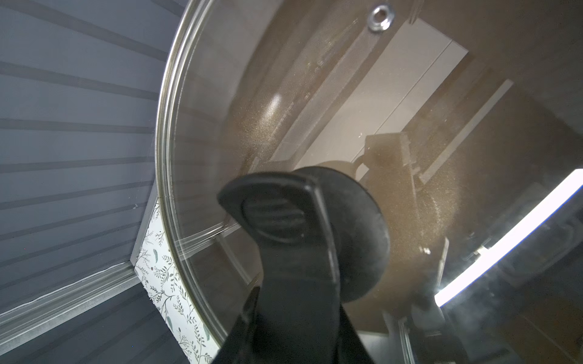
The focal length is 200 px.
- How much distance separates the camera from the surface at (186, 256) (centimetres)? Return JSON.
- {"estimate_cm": 15.7}
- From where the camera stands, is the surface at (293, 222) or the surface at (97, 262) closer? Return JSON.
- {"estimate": "surface at (293, 222)"}
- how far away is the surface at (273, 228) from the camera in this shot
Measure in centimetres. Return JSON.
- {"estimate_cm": 6.7}
